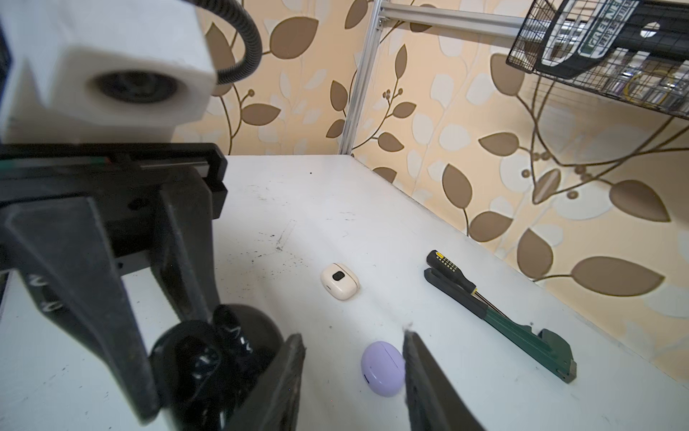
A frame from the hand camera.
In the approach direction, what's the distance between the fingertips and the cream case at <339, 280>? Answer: 194 mm
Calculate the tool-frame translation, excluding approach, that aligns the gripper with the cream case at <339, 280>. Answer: 15 mm to the left and 145 mm down
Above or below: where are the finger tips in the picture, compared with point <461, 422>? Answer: above
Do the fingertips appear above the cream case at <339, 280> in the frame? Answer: no
